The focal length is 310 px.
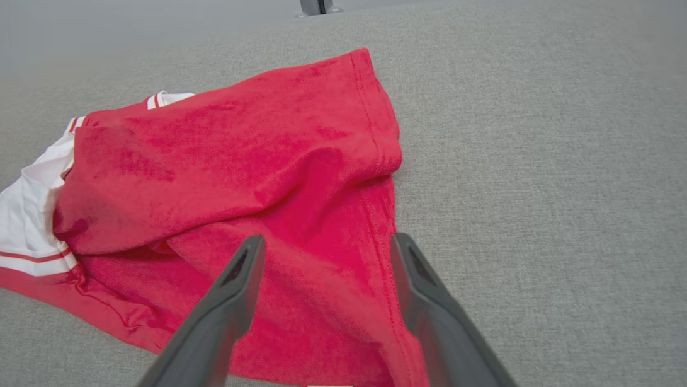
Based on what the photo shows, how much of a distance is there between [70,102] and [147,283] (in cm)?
28.6

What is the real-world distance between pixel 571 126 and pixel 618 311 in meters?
0.133

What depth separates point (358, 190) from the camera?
212 mm

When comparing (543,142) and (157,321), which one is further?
(543,142)

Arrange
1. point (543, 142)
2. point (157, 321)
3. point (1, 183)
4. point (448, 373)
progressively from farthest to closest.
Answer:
point (1, 183), point (543, 142), point (157, 321), point (448, 373)

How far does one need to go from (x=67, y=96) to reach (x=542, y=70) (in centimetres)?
50.9

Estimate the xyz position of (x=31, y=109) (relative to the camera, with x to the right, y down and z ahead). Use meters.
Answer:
(-0.380, -0.102, 0.344)

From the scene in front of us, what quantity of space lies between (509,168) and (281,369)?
19.5 centimetres

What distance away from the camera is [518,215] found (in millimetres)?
205

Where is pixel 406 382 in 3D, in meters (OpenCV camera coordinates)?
(0.029, 0.088, 0.148)

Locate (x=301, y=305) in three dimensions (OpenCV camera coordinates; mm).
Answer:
(-24, 64, 177)

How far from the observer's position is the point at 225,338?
2.74 inches

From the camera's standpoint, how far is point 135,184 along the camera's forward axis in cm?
19.1

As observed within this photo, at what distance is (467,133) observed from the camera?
24.3 centimetres

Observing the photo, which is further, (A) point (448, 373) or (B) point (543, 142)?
(B) point (543, 142)

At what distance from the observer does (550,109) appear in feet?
0.821

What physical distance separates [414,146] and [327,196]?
83mm

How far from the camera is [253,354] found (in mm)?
178

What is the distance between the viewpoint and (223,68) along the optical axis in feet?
1.072

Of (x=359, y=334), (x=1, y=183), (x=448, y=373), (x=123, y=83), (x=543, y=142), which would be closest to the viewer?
(x=448, y=373)

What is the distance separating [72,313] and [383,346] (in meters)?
0.211

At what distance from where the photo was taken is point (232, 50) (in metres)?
0.351

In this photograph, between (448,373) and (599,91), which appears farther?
(599,91)
